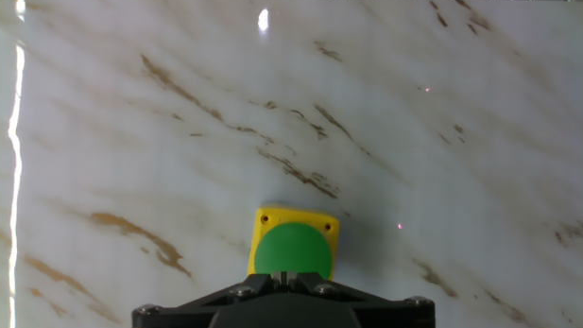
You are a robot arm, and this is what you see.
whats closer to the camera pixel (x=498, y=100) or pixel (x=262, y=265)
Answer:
Pixel (x=262, y=265) is closest.
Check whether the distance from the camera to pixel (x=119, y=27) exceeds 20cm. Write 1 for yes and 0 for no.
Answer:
1
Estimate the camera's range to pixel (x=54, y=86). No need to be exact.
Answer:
It's about 39cm away.
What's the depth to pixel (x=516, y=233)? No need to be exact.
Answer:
Maybe 41cm.
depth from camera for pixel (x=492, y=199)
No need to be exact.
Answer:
41cm, roughly.
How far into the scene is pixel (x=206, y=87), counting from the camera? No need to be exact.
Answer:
Somewhere near 40cm.
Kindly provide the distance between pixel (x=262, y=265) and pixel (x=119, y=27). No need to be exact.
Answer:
Roughly 25cm.
